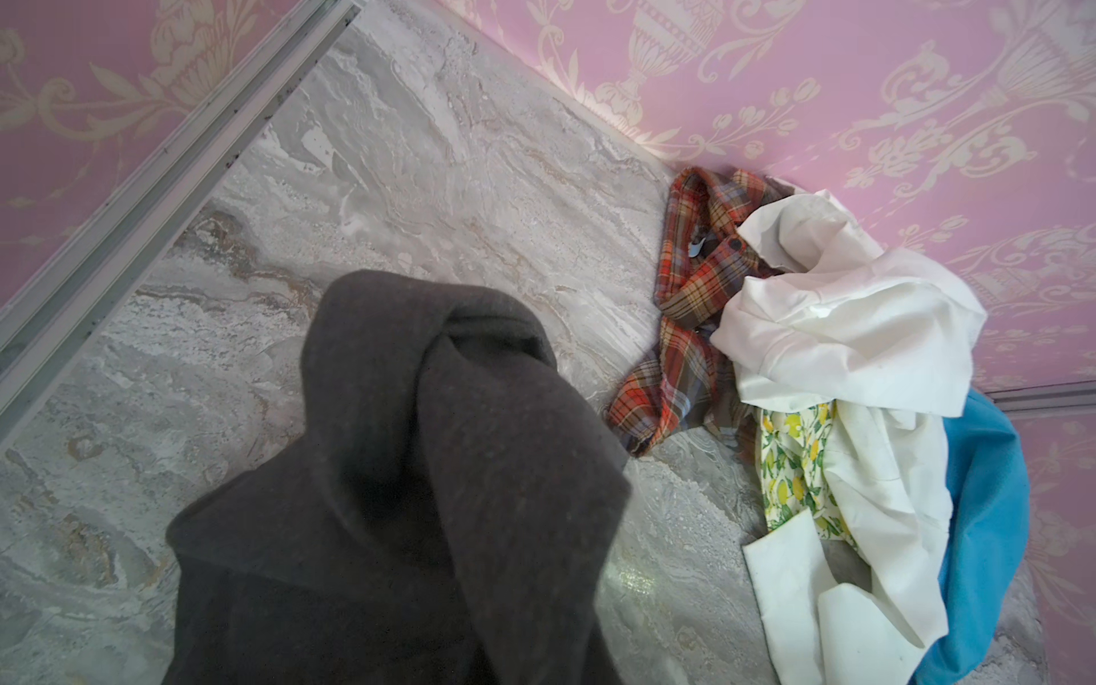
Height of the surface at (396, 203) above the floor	0 millimeters
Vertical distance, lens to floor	304 millimeters
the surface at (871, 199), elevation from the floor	101 millimeters
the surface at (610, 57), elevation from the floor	46 millimeters
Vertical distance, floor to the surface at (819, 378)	133 millimeters
